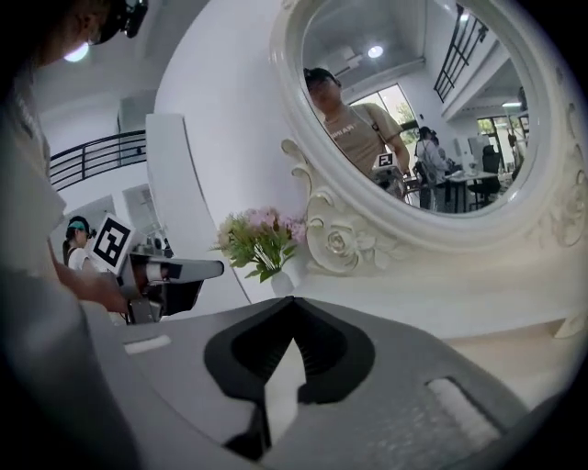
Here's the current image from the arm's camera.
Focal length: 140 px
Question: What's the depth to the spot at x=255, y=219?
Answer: 0.310 m

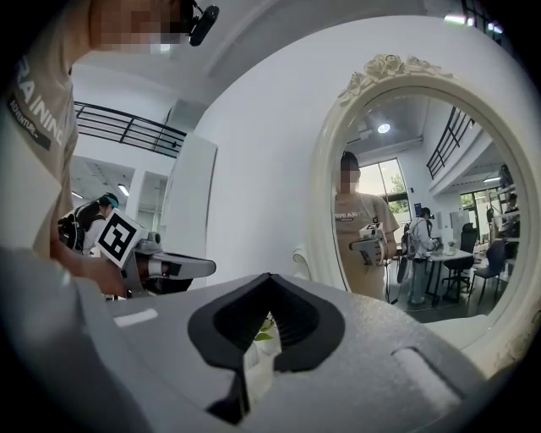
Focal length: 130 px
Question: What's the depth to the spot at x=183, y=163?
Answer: 0.695 m

